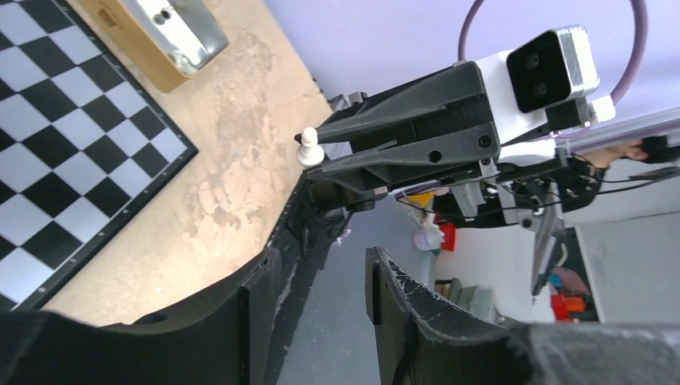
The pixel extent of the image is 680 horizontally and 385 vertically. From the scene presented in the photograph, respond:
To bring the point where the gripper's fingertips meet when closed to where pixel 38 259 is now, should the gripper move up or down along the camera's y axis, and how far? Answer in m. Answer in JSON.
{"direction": "down", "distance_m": 0.028}

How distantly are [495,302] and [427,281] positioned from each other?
1783mm

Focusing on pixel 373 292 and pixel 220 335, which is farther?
pixel 373 292

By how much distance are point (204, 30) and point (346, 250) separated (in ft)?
1.467

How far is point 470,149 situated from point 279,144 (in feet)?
1.436

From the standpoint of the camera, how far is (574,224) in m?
2.779

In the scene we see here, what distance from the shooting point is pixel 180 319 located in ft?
0.228

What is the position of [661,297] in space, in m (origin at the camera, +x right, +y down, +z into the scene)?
(2.081, 0.672, 2.247)

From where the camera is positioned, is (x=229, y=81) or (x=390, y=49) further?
(x=390, y=49)

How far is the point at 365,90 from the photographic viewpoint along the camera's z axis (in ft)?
2.614

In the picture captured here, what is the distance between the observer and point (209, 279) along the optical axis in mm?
432

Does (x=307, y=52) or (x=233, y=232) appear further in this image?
(x=307, y=52)

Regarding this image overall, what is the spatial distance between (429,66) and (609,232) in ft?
8.877

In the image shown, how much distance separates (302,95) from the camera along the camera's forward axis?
696mm

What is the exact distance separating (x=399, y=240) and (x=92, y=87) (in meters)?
0.717

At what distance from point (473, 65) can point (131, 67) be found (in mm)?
392

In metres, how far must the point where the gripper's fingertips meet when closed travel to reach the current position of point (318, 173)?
0.061

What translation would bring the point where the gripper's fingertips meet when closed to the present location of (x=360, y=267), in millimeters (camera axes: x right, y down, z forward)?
(39, 124, 568)

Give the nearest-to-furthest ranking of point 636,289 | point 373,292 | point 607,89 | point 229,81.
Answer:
point 373,292
point 229,81
point 607,89
point 636,289

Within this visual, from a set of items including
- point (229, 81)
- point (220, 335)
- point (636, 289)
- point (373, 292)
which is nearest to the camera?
point (220, 335)

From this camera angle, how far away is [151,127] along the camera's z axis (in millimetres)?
394

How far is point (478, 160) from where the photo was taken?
21.8 centimetres

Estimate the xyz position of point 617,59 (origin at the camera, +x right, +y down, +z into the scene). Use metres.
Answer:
(0.504, -0.251, 0.629)

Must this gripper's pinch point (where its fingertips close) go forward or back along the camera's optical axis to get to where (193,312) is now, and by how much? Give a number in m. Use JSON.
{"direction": "back", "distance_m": 0.073}

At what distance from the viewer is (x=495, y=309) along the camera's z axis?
2.309 metres

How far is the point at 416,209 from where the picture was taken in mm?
1033

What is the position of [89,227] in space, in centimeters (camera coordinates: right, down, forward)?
(-24.1, 3.0, 32.1)
